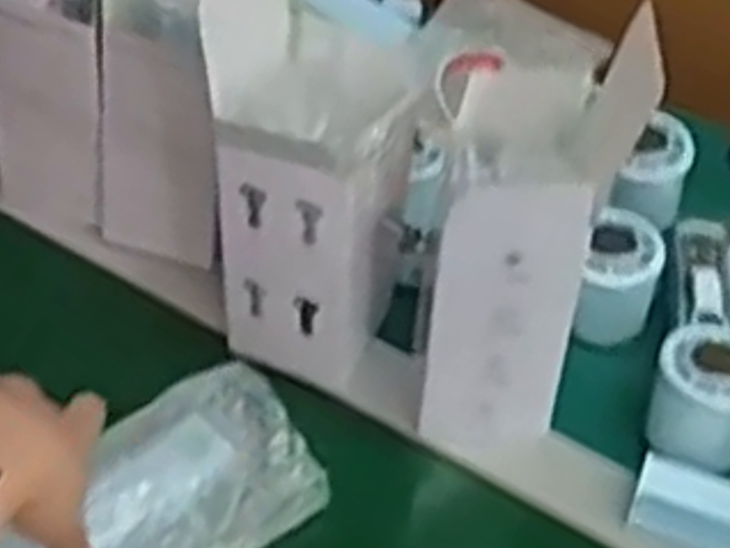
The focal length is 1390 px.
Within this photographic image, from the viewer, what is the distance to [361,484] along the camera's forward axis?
0.77 metres

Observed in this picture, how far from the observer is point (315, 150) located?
0.66m

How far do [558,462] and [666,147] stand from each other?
208 mm

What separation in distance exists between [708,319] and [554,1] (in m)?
0.50

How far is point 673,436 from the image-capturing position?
744 mm

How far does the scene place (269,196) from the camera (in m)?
0.69

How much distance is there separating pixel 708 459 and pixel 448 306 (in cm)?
17.1

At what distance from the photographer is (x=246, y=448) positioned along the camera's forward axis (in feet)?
2.36

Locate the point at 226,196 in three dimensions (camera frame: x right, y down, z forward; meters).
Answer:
(-0.070, -0.040, 0.698)

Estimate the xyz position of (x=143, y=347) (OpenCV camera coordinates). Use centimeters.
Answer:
(-11.3, 3.7, 70.8)

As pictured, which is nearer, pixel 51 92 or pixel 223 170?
pixel 223 170

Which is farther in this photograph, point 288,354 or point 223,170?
point 288,354

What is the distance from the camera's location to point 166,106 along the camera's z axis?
2.560ft

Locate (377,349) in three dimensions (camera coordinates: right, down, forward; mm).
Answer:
(7, 43, 810)

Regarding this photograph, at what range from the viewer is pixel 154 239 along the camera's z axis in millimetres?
829

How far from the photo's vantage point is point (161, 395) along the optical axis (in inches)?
28.28

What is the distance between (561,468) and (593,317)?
0.277 ft

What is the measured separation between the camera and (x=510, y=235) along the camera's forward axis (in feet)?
2.14

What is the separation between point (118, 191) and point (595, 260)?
0.28 m

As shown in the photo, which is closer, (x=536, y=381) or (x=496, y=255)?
(x=496, y=255)

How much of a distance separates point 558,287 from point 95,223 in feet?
1.01
